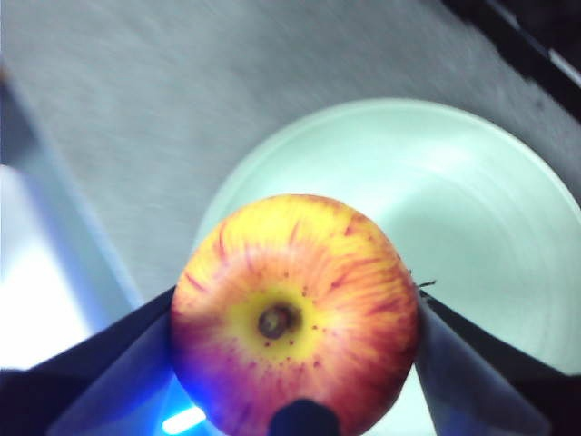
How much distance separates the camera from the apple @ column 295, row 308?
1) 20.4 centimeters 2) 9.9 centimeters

2

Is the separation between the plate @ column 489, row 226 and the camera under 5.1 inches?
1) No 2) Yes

1

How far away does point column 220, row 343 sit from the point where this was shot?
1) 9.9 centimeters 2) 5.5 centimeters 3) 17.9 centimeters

1

